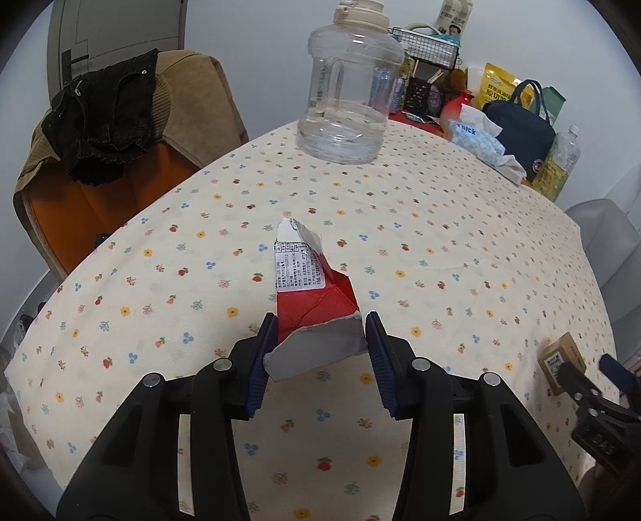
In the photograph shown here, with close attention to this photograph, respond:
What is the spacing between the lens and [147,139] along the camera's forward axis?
0.328 m

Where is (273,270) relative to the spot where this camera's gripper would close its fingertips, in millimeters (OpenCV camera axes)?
(-32, -25, 41)

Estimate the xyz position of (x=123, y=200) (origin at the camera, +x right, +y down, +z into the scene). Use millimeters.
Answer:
(-430, -124, 401)

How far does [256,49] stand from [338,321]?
4.276 ft

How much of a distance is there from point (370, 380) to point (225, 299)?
102 mm

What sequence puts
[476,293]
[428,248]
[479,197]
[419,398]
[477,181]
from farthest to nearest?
1. [477,181]
2. [479,197]
3. [428,248]
4. [476,293]
5. [419,398]

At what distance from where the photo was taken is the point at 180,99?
33.1 centimetres

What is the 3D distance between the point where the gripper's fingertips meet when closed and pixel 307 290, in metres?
0.018

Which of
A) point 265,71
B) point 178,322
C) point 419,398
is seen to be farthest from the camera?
point 265,71

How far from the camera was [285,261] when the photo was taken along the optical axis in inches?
5.54

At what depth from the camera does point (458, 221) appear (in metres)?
0.249

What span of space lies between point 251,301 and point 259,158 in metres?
0.195

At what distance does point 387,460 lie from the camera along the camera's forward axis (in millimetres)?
94

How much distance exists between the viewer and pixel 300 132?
296mm

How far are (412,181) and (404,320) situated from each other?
0.209m

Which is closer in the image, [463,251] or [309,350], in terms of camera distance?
[309,350]

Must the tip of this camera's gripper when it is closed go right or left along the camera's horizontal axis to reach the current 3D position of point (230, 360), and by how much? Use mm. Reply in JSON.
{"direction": "left", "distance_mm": 31}

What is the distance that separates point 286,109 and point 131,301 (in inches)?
44.90

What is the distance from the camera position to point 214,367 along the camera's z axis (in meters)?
0.073

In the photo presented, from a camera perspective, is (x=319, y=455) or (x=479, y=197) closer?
(x=319, y=455)

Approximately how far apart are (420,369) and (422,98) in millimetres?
843

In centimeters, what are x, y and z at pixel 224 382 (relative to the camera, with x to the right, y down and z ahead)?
(-3.1, 4.0, 6.8)

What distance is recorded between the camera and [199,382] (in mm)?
64

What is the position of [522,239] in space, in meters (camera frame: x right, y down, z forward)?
(0.279, -0.024, 0.255)

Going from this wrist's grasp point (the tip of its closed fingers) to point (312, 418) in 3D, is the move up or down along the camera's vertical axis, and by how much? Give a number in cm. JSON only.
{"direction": "down", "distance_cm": 4.9}

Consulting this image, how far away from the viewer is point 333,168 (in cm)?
28.4
